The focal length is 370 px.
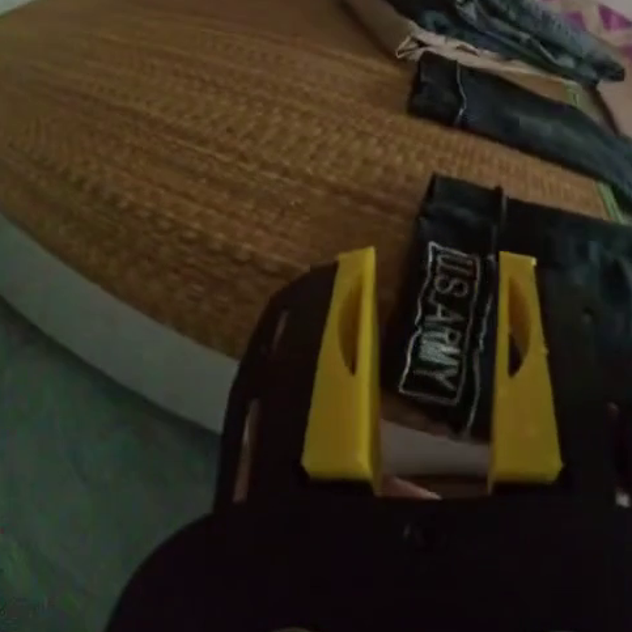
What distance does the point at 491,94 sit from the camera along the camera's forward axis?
1.209 feet

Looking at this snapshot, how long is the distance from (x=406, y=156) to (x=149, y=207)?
0.206 metres

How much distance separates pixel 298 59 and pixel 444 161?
0.764 ft

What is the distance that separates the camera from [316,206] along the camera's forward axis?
0.245 m

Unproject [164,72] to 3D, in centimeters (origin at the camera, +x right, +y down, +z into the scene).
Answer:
(-17.8, -23.7, 33.2)

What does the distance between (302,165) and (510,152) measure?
0.224m

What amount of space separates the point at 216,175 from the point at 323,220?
8.5 cm

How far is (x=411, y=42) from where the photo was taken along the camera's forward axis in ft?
1.282

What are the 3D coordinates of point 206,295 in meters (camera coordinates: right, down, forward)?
(-0.067, -0.011, 0.226)

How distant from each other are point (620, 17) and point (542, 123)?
218.1 cm

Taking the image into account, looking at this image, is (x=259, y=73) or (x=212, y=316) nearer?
(x=212, y=316)

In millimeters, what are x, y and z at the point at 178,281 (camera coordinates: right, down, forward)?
(-85, -18, 228)

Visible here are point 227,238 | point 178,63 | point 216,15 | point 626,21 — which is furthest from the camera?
point 626,21

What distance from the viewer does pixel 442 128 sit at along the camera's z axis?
0.326 m

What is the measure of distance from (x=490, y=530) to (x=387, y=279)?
189 millimetres

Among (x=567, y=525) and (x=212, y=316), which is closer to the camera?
(x=567, y=525)

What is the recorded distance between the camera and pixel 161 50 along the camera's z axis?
1.193 ft

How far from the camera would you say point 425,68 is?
1.220ft

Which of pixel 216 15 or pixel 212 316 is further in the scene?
pixel 216 15

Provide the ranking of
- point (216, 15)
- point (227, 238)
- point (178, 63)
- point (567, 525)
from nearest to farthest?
point (567, 525), point (227, 238), point (178, 63), point (216, 15)

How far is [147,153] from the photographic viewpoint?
0.257 metres

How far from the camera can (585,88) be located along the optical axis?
55.5cm

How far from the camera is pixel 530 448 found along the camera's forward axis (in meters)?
0.060
